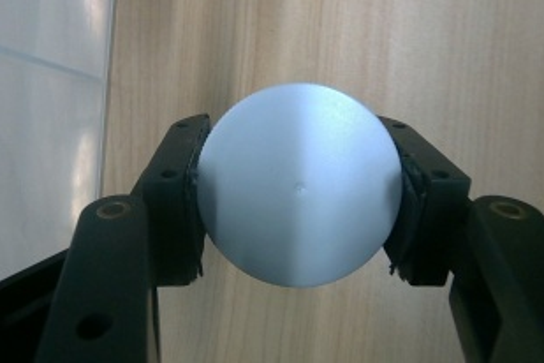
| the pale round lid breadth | 46 mm |
